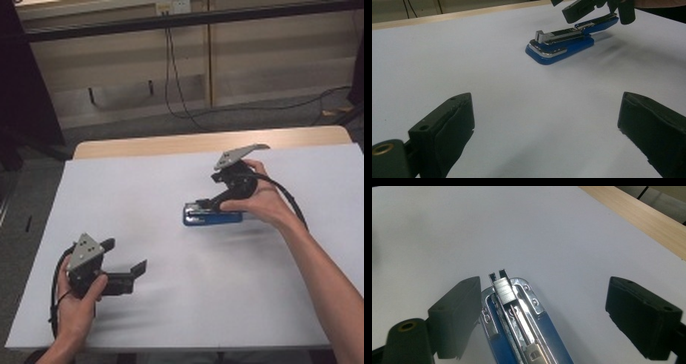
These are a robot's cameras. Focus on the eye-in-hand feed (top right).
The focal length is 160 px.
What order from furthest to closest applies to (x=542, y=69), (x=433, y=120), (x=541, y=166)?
(x=542, y=69) → (x=541, y=166) → (x=433, y=120)

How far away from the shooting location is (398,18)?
3.541 feet

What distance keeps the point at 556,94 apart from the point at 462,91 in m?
0.120

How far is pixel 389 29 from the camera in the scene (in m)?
0.294

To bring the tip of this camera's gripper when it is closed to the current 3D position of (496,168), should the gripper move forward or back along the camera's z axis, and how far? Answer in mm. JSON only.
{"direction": "forward", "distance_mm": 25}

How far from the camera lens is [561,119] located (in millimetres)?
181

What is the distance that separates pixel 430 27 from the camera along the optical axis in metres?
0.313

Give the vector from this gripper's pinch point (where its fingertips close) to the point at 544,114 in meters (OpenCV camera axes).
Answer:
(0.008, 0.022, 0.070)

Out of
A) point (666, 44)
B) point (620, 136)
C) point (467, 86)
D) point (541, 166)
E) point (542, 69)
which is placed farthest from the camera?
point (666, 44)

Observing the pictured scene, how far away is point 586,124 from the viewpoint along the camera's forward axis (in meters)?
0.179

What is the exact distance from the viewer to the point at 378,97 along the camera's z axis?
0.600 ft

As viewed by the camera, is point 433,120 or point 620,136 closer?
point 433,120

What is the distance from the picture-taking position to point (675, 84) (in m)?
0.244

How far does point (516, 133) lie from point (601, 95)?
0.408 ft

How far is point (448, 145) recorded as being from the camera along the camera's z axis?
0.068 metres

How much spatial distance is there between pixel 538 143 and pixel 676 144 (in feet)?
0.371

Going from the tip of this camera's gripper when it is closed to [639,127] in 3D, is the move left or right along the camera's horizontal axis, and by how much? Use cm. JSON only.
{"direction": "right", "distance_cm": 4.4}

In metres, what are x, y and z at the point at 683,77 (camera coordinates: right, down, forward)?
(0.250, -0.019, 0.259)

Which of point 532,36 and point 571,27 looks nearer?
point 532,36

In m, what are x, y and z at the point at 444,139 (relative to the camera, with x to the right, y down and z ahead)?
(-0.035, 0.021, 0.066)

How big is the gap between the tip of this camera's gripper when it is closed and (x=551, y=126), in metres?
0.070

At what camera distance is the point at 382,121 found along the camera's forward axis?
0.162 meters

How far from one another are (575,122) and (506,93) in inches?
3.57

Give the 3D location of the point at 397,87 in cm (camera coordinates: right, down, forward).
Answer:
(-16.2, -0.2, 19.7)

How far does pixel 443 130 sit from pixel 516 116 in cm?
11.7

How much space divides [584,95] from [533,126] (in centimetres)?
8.6

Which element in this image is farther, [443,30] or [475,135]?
[443,30]
